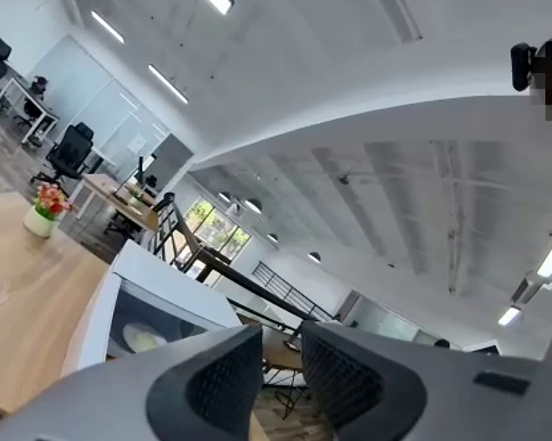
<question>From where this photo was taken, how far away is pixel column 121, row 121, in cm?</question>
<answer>382.2 cm</answer>
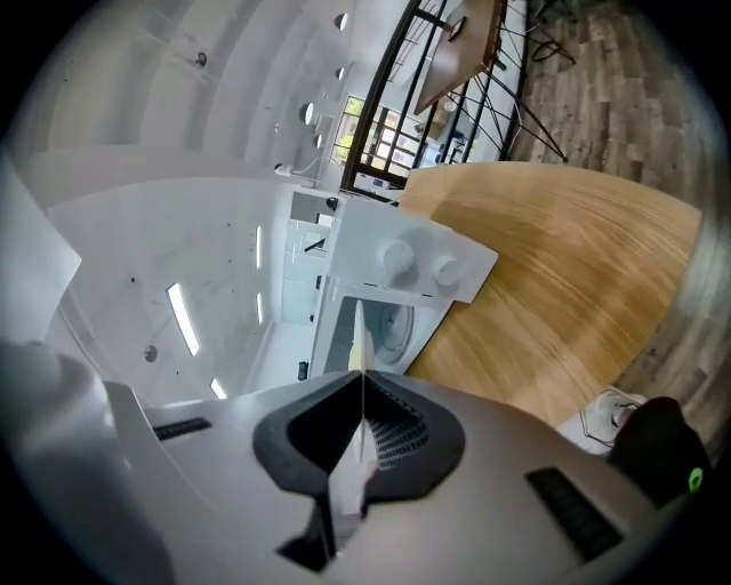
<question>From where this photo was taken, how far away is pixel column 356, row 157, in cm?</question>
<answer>86.4 cm</answer>
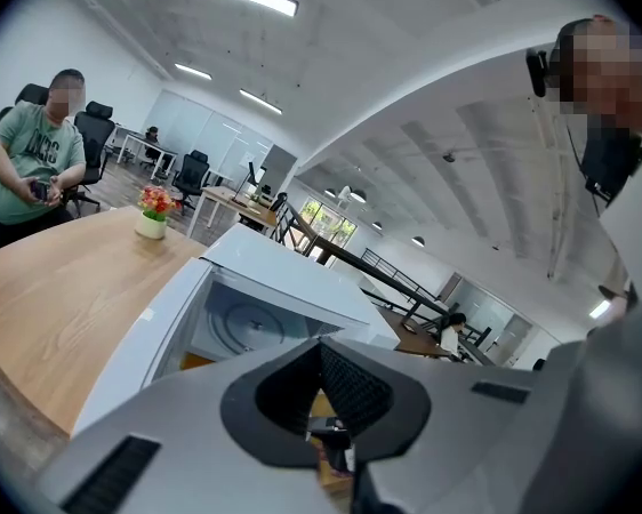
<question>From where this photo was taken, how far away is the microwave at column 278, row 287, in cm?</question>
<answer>28.1 cm</answer>
